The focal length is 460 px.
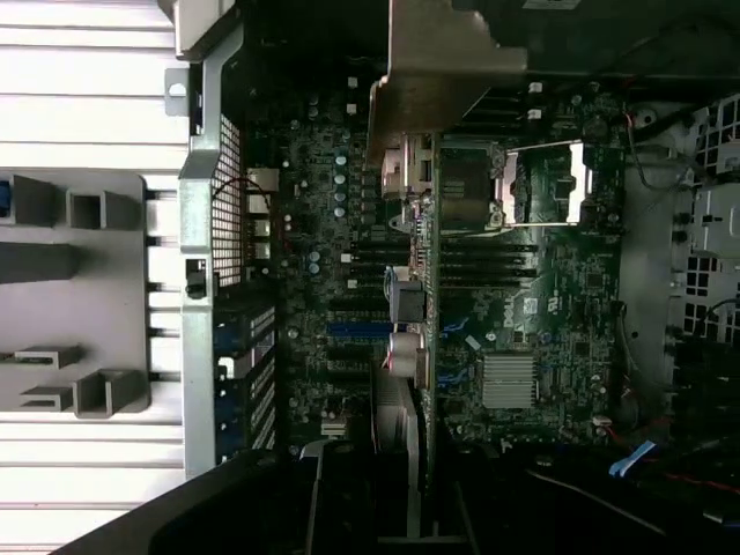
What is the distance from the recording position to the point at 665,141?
0.39 meters

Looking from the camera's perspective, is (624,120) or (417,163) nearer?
(417,163)

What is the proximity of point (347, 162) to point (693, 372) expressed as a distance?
0.988 feet

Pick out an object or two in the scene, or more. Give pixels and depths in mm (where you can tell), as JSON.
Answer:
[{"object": "gpu", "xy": [413, 382]}, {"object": "motherboard", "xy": [519, 301], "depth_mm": 380}]

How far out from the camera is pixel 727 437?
29.5 centimetres

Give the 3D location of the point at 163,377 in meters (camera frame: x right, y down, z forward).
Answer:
(-0.181, 0.083, 0.400)

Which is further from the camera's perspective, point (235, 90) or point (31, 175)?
point (31, 175)

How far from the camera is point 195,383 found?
0.23 meters

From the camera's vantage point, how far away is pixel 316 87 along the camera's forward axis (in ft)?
1.20

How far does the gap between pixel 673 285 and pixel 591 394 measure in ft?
0.40

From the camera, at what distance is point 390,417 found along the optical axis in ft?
0.41

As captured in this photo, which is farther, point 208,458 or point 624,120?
point 624,120

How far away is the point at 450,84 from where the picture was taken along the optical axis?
0.269 feet

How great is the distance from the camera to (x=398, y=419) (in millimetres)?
125

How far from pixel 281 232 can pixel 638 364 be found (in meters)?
0.33

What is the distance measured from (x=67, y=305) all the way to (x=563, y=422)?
0.44 metres

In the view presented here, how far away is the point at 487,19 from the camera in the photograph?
279 millimetres

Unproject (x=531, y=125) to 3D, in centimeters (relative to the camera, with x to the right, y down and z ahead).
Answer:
(13.1, -12.7, 36.5)
